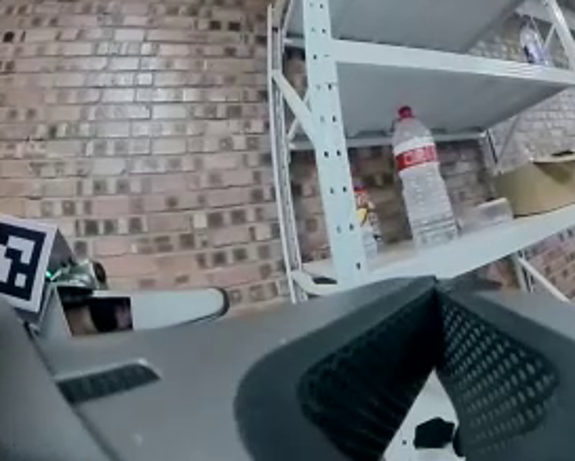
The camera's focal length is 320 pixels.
1. Along the viewing direction, how far away is the spot at x=314, y=215? Tell me briefly.
About 1165 mm.
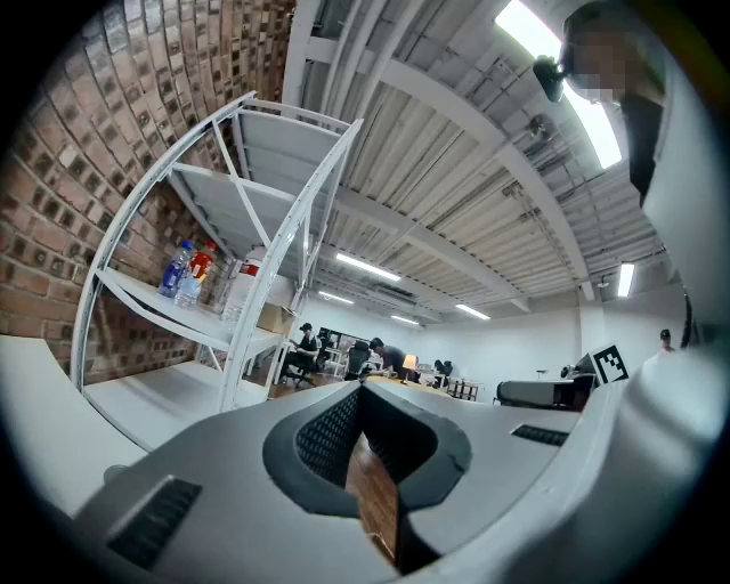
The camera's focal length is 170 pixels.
2. Along the viewing direction, how far away is the spot at x=505, y=355? Tell me briefly.
About 3579 mm.
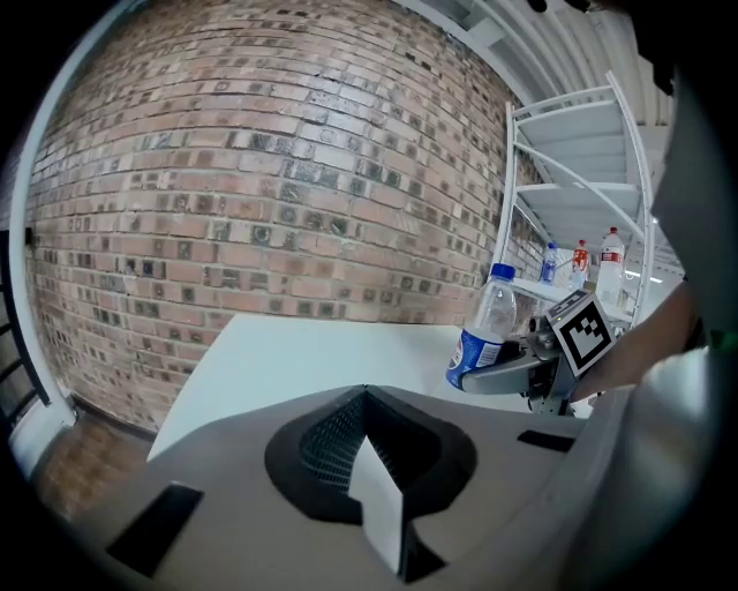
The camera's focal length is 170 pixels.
3. Along the viewing direction, how far away is the spot at x=305, y=256? Tell me briefly.
About 444 mm.
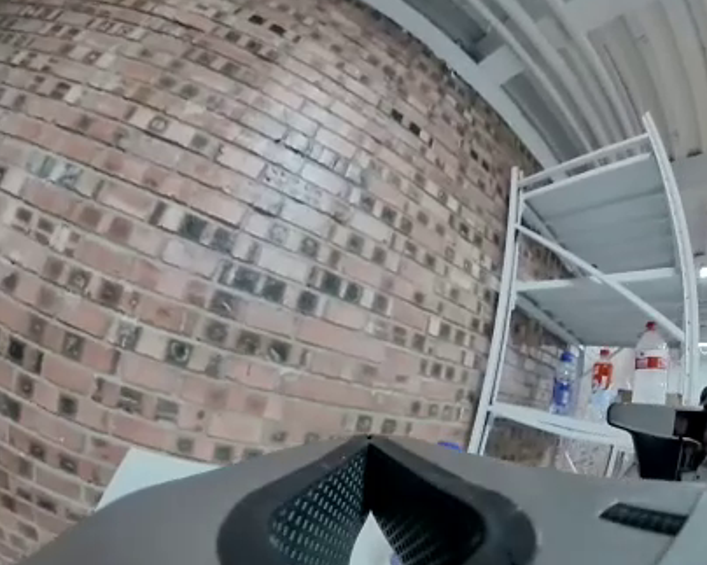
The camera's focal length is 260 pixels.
4. Along the viewing direction, how far away is the spot at x=291, y=429? Tell me briefly.
About 542 mm.
